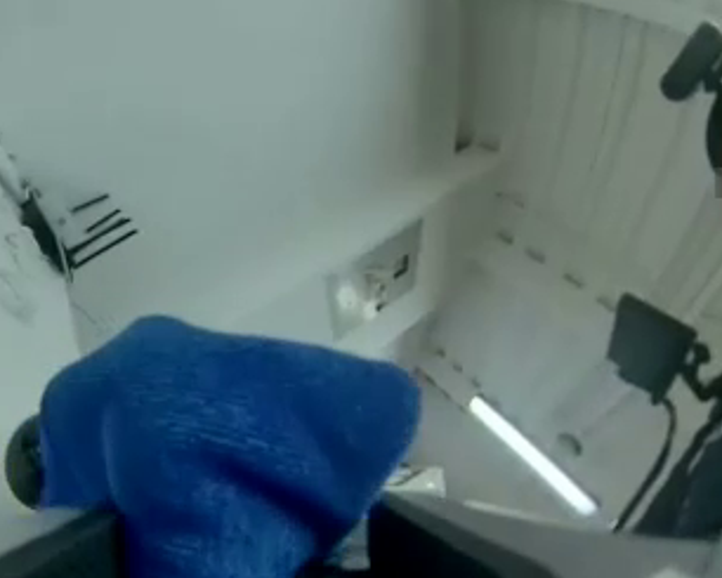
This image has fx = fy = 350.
Operator: how far is it point 274,331 to point 369,104
(Unit: m)
Robot: Approximately 0.98 m
Operator: how far is it point 454,357 to point 173,10
(Unit: m)
Robot: Approximately 3.17 m
Operator: how far is it point 22,371 to point 496,138
(Unit: m)
Robot: Approximately 2.23 m
Operator: In this picture, how far from the camera is point 22,371? (Unit: m)
Robot: Approximately 0.27 m
